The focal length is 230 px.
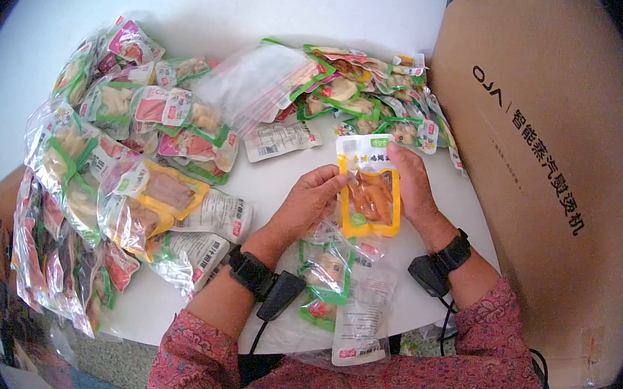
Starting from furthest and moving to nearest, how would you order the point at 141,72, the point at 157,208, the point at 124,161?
the point at 141,72 > the point at 124,161 > the point at 157,208

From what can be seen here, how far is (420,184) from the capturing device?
0.28m

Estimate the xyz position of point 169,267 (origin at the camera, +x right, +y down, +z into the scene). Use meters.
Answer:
(-0.195, 0.099, 0.264)

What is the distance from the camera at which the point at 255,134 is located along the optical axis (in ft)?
1.38

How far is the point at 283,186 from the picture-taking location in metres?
0.39

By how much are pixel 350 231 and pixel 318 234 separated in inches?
1.77

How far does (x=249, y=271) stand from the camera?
0.26 meters

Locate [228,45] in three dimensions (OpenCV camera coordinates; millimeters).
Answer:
(-184, -338, 417)

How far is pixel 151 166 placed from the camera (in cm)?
28.0

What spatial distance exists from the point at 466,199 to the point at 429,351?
35.90 inches

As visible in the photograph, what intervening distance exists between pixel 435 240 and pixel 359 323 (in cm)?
15.3

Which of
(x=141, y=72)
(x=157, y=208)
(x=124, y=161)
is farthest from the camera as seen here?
(x=141, y=72)

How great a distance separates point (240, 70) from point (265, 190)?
23.1cm

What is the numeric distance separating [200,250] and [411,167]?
0.945 ft

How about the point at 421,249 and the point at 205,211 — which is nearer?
the point at 205,211

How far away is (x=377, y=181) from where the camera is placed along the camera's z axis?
0.990 feet

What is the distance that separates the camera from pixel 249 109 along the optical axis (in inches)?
15.24

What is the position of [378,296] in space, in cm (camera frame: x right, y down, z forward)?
(9.2, 14.0, 28.5)

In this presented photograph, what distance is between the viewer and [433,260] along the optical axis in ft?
0.94

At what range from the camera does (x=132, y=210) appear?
0.750 ft

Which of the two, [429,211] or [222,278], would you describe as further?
[429,211]

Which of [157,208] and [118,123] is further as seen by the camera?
[118,123]

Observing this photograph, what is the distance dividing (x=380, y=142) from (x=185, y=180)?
27.9 cm
